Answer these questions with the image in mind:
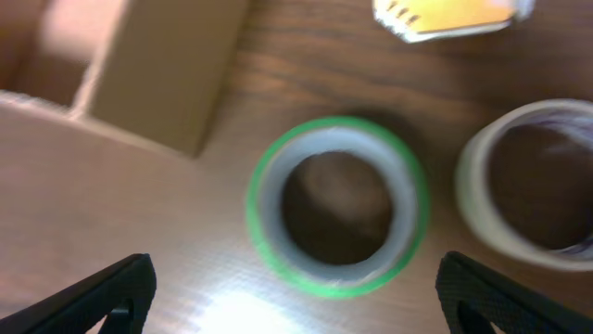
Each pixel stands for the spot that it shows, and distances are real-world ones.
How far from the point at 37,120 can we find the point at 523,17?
36.9cm

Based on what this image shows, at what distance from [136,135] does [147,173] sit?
73 millimetres

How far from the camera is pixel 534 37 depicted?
0.19 metres

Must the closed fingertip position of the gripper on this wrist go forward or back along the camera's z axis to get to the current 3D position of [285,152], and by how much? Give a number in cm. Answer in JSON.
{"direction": "forward", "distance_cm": 6.6}

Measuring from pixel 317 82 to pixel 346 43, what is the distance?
3.5 centimetres

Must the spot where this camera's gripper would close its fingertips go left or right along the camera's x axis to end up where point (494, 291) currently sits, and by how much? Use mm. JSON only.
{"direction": "right", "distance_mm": 46}

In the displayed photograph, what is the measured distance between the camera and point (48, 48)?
25.6cm

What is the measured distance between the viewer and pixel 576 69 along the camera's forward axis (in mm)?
185

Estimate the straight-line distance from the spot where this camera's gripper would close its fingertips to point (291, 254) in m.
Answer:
0.06

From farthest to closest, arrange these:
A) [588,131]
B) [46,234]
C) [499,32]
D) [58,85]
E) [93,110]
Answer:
1. [58,85]
2. [46,234]
3. [499,32]
4. [588,131]
5. [93,110]

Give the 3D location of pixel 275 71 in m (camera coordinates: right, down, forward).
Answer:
(-0.013, -0.068, 0.218)

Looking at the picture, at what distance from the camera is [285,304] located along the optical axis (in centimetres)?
19.0

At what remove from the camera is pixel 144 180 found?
0.22 meters

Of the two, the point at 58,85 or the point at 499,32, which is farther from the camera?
the point at 58,85

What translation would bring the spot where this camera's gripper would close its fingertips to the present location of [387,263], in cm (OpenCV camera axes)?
(4.4, 1.1, 4.6)

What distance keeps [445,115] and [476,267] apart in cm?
13.9

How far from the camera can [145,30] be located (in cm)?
14.1

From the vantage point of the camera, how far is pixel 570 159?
0.18 m

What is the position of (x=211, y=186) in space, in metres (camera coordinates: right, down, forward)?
(-0.058, 0.014, 0.212)

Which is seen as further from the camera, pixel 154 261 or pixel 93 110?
pixel 154 261

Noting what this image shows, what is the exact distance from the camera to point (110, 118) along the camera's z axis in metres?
0.14

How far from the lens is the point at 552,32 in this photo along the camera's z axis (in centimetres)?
19.1

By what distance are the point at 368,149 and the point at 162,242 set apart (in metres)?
0.15

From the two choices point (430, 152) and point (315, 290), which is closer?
point (315, 290)

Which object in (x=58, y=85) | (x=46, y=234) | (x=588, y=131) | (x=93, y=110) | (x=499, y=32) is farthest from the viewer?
(x=58, y=85)

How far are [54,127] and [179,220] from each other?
0.14 m

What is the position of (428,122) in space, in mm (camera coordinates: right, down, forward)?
(87, -28, 194)
